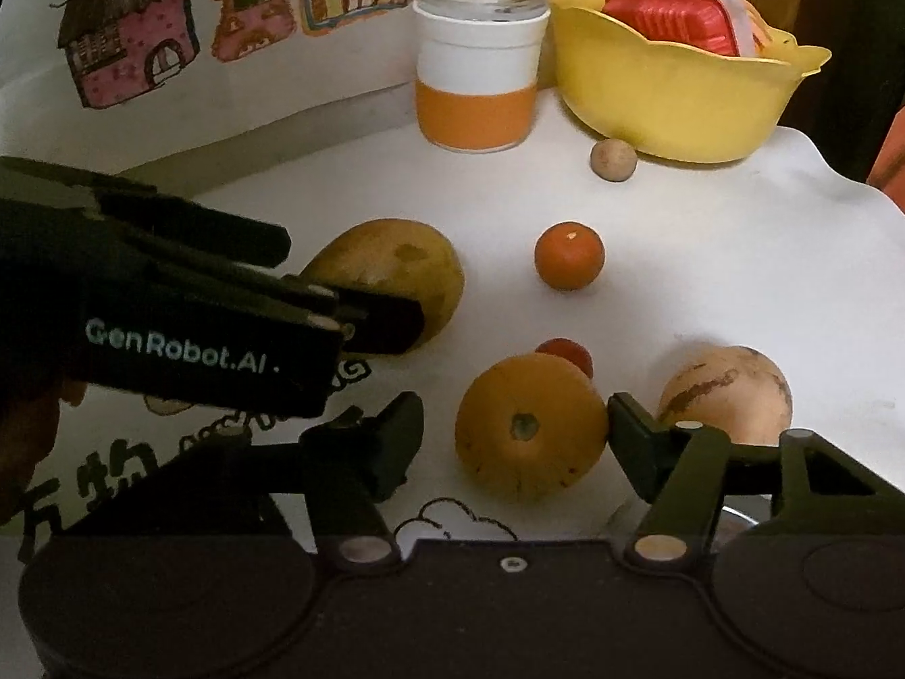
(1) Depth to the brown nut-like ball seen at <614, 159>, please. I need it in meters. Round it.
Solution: 0.30 meters.
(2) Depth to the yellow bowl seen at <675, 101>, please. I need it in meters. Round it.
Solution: 0.28 meters.
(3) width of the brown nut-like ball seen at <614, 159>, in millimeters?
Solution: 29 millimeters.
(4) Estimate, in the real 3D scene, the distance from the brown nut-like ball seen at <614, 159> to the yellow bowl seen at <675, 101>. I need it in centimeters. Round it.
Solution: 5 centimeters.
